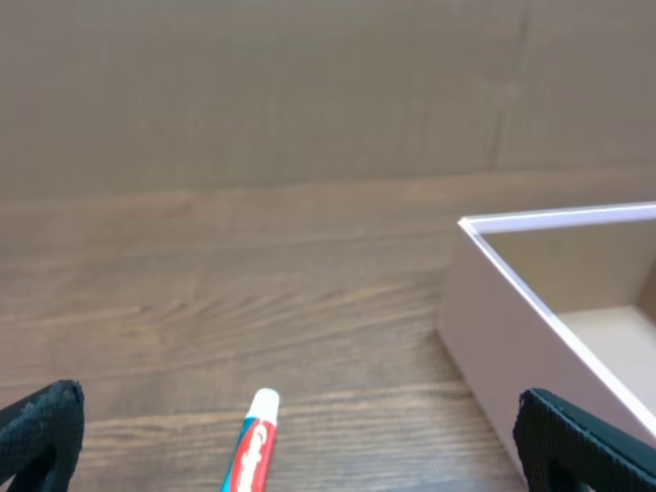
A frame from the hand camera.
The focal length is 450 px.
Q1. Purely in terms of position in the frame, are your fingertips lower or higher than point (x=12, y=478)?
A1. Higher.

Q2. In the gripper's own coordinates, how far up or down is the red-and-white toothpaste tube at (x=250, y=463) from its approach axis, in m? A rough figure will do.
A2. Down by 0.15 metres.

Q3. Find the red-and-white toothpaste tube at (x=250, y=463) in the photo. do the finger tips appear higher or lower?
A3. Higher.

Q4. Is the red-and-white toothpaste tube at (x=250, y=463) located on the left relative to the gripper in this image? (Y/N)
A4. Y

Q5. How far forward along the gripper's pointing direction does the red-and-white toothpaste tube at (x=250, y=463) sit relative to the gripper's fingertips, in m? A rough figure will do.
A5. Approximately 0.10 metres.

